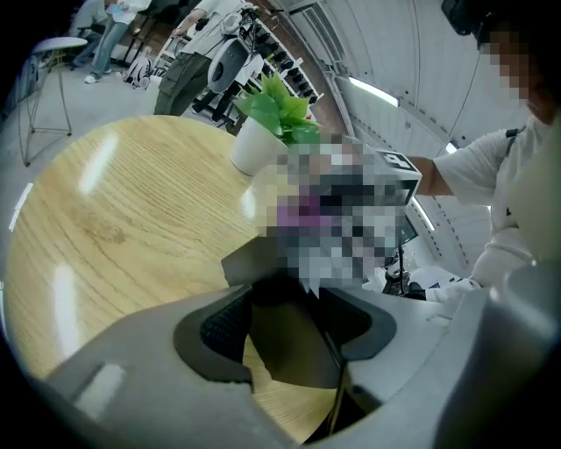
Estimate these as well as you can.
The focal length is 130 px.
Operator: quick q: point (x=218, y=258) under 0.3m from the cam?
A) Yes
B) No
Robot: A) Yes
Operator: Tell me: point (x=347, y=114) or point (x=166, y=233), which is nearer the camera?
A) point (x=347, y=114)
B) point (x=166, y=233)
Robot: B) point (x=166, y=233)
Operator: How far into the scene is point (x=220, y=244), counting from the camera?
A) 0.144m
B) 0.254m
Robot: A) 0.144m
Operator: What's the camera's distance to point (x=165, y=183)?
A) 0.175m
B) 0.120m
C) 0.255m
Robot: B) 0.120m
